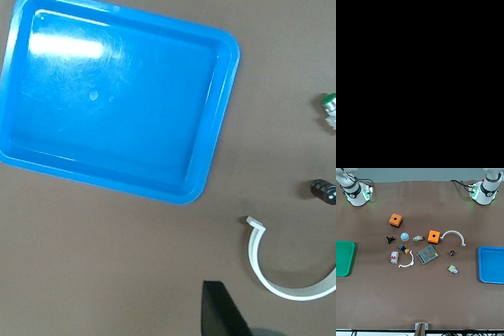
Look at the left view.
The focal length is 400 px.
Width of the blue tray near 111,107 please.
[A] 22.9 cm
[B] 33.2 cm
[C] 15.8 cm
B
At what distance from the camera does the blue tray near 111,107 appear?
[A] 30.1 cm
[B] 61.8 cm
B
